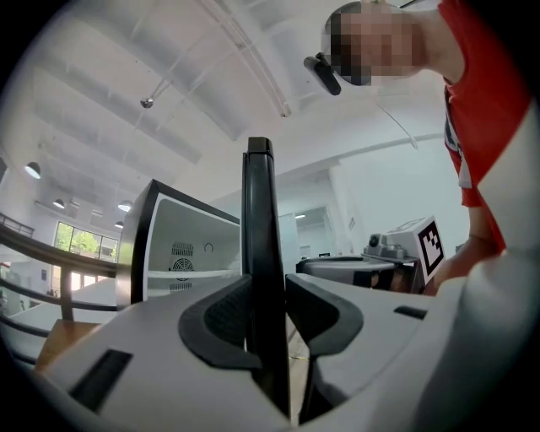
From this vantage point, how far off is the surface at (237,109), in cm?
It's roughly 206.3 centimeters from the lens.
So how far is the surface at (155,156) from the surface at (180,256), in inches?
They're about 165.1 inches apart.
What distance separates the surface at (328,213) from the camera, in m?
The camera is 3.248 meters from the surface at (328,213).
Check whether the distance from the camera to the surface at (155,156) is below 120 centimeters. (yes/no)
No
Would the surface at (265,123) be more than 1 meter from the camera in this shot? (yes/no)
Yes
